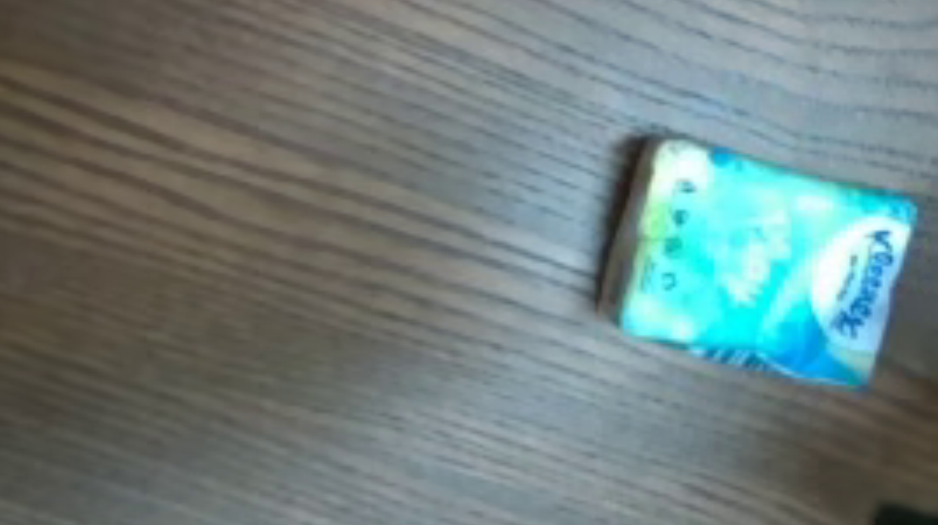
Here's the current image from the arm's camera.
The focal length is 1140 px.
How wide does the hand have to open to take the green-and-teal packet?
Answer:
5.2 cm
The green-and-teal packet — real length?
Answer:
7.6 cm
